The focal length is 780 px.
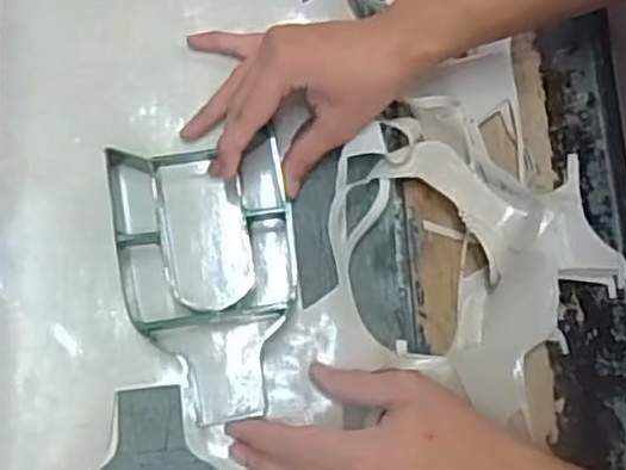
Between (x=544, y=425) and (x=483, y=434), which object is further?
(x=544, y=425)

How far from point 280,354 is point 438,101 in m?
0.20

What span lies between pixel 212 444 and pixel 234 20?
0.957ft

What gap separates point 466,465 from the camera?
1.419 feet

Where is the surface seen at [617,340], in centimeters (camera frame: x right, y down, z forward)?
(20.0, 6.9, 51.8)

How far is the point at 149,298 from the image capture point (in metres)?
0.51

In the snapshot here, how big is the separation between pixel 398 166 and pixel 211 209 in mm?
129

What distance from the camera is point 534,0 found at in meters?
0.47

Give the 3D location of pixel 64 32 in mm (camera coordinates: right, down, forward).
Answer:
(-176, -143, 554)

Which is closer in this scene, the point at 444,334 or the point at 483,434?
the point at 483,434

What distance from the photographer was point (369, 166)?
52.2 cm

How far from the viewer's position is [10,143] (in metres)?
0.53

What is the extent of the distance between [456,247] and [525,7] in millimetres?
159

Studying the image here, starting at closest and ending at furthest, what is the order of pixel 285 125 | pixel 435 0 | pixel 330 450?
1. pixel 330 450
2. pixel 435 0
3. pixel 285 125

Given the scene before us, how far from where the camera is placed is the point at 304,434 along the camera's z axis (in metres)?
0.45

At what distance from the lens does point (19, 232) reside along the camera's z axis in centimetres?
52.3

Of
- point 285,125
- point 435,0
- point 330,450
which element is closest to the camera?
point 330,450

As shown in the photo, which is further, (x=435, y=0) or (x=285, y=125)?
(x=285, y=125)

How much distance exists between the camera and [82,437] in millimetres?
492

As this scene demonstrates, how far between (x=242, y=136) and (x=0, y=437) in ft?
0.79

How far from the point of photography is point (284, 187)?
52.9 centimetres

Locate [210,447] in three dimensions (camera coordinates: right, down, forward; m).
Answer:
(-0.064, 0.133, 0.488)

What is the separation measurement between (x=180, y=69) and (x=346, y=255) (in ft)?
0.58
